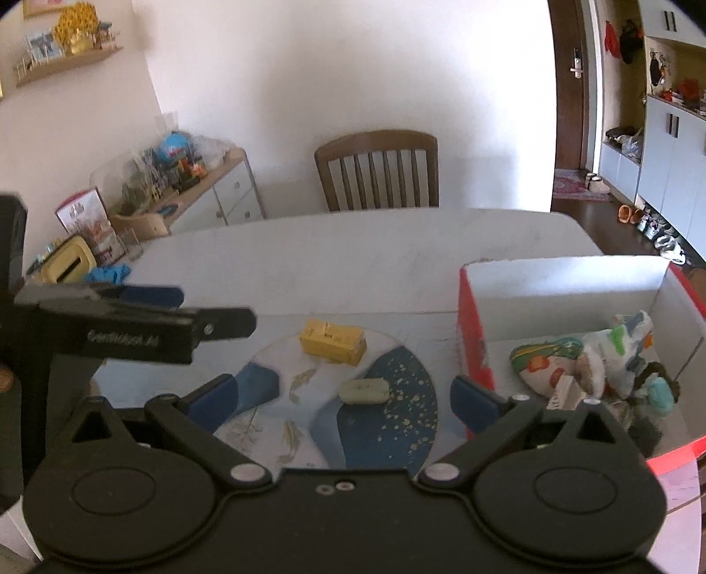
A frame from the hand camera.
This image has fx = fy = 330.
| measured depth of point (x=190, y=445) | 0.064m |
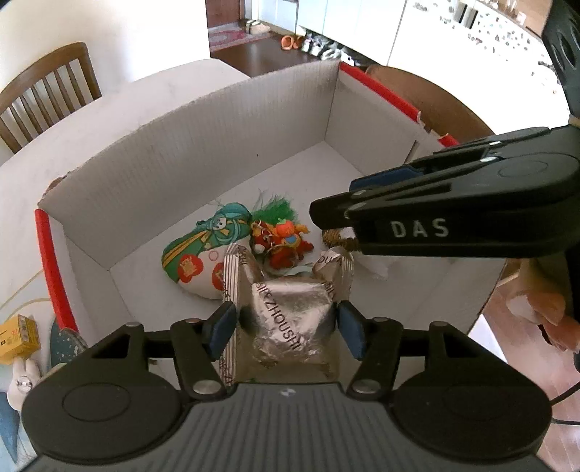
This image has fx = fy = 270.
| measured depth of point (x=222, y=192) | 0.253m |
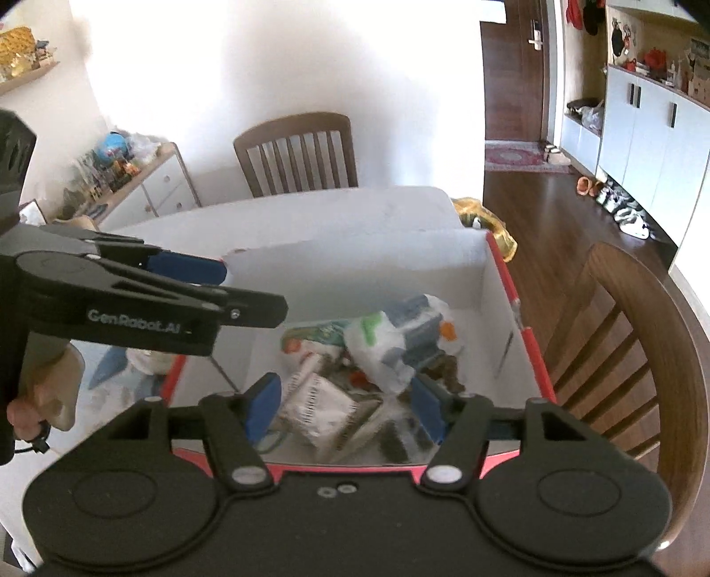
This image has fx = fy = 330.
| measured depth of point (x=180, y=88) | 1.010m |
